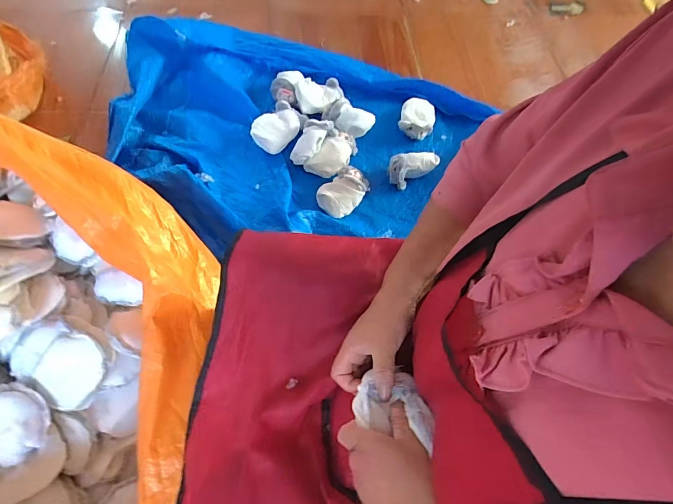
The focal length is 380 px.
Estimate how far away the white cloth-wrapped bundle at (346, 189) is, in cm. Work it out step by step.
Opposite edges: (321, 208), (362, 174)
Physical size ≈ 16.5 cm
Size in the image = √((362 − 321)² + (208 − 174)²) = 53 px
Depth = focal length × physical size ÷ size in the image = 380 × 16.5 ÷ 53 = 118.3 cm
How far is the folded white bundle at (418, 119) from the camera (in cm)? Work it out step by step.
Opposite edges: (416, 97), (416, 140)
Physical size ≈ 15.0 cm
Size in the image = 140 − 97 = 43 px
Depth = focal length × physical size ÷ size in the image = 380 × 15.0 ÷ 43 = 132.6 cm
